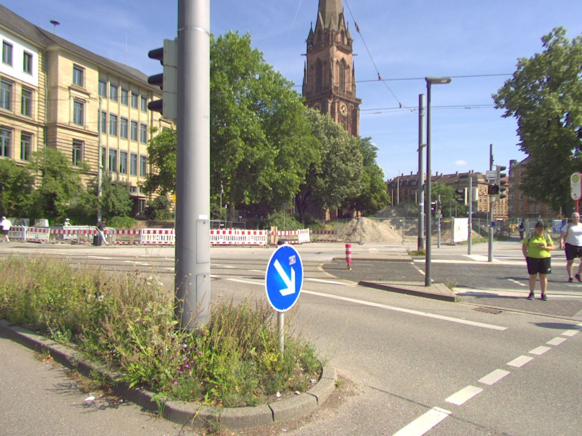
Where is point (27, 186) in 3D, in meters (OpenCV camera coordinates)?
(-25.68, -2.99, 38.91)

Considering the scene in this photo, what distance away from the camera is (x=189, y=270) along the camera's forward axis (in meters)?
12.8

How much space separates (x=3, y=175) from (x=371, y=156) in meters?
59.0

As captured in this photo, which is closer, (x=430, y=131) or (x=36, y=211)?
(x=430, y=131)

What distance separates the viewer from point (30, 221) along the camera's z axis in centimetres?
3571

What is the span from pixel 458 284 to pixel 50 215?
35928 mm

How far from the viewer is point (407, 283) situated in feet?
32.0

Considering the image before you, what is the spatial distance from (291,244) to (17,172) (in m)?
40.7

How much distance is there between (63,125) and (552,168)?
51703mm

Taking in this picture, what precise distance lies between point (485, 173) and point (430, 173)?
803 cm

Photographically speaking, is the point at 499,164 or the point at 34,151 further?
the point at 34,151

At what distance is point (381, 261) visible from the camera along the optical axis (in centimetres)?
1624

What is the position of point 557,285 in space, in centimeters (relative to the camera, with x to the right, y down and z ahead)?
(676, 167, 1058)

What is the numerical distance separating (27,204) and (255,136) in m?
21.5

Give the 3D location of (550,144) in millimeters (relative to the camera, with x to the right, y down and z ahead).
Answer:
(23910, -6559, 38223)

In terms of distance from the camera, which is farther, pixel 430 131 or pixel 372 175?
pixel 372 175

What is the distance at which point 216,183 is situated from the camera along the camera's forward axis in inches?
1700

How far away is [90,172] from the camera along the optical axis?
38.5m

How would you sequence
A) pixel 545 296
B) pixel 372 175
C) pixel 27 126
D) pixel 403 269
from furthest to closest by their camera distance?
pixel 372 175 > pixel 27 126 > pixel 403 269 > pixel 545 296

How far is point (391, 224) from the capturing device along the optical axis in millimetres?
43199

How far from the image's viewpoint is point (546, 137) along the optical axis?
125 feet

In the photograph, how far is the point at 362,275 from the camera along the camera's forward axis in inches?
473

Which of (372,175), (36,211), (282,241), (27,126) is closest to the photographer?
(282,241)
